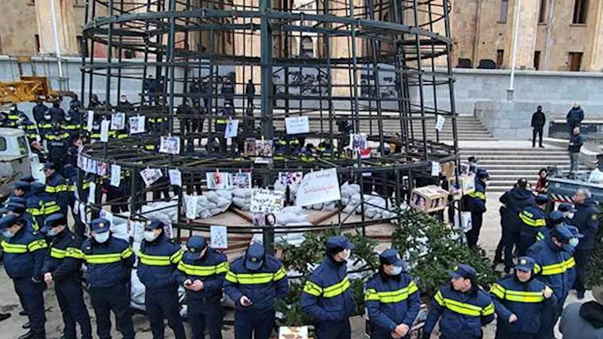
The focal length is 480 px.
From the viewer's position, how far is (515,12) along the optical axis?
23031 millimetres

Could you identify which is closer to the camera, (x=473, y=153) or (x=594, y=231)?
(x=594, y=231)

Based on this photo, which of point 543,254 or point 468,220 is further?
point 468,220

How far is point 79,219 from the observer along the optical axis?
8.77 meters

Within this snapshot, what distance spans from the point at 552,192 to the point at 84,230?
8.54 m

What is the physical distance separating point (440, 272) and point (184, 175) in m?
5.50

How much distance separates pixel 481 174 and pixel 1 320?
848cm

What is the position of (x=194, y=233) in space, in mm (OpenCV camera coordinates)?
(-1720, 1053, 7957)

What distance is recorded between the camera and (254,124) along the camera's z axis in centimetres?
1312

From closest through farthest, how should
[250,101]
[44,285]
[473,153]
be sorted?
[44,285] → [250,101] → [473,153]

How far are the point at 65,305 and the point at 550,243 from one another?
6009mm

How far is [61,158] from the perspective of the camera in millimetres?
14315

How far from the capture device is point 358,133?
619cm

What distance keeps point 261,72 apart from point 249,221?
120 inches

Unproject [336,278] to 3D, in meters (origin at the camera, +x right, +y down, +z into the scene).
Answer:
(0.36, 1.10, 4.75)

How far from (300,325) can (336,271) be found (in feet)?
2.36

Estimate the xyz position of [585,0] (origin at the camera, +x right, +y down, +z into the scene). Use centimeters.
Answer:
(1883, -1121, 3061)

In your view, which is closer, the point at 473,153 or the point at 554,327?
the point at 554,327

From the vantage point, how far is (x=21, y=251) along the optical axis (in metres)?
6.36

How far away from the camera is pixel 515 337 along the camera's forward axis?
4606 millimetres

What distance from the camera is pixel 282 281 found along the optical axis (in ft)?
17.1

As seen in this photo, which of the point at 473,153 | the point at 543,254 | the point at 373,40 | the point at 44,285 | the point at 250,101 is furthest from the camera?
the point at 473,153

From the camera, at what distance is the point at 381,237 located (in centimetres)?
769
